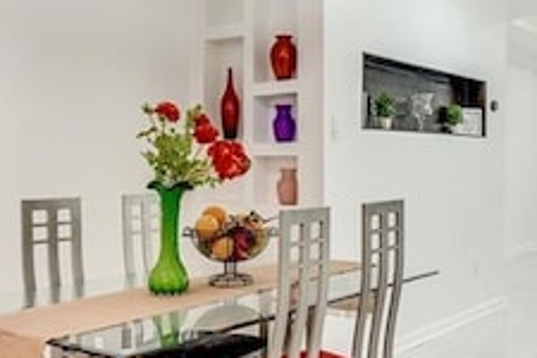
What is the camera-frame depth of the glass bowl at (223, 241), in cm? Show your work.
Opposite edges: (185, 235), (271, 235)
True size across the line of sight ~ 28.4 cm
Apparent size = 271 - 185 = 86 px
Focal length ~ 750 px
Distance from the camera = focal length * true size / apparent size = 750 * 28.4 / 86 = 247.7 cm
